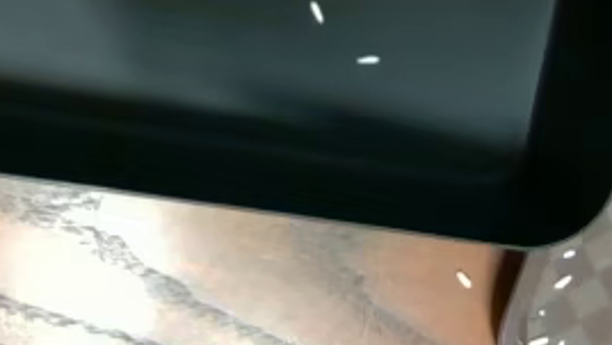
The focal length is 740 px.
Prompt: What's the camera's distance to the spot at 318,87? Measure in metres. Answer in JSON.
Response: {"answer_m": 0.233}

Prompt: How far is the spot at 572,174 located from the spot at 556,149? Measure in metres. Answer in JSON.
Response: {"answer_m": 0.011}

Prompt: please estimate depth for the spot at 224,183
Measure in metres. Answer in JSON.
Response: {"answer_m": 0.215}

Prompt: Need depth of the spot at 572,174 from the camera. Measure in metres. Answer in JSON.
Response: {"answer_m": 0.230}

Prompt: How distant is the spot at 236,94 from the spot at 245,106? Measure in metres. Answer in JSON.
Response: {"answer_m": 0.005}

Prompt: What's the distance from my viewpoint to the spot at 236,94? Measure in metres. Answer in JSON.
Response: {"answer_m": 0.230}

Prompt: From where this photo was taken, how far away is the spot at 135,172? Measure in metres. Answer in JSON.
Response: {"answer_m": 0.212}

Prompt: i need the depth for the spot at 245,106
Measure in metres. Answer in JSON.
Response: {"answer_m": 0.231}

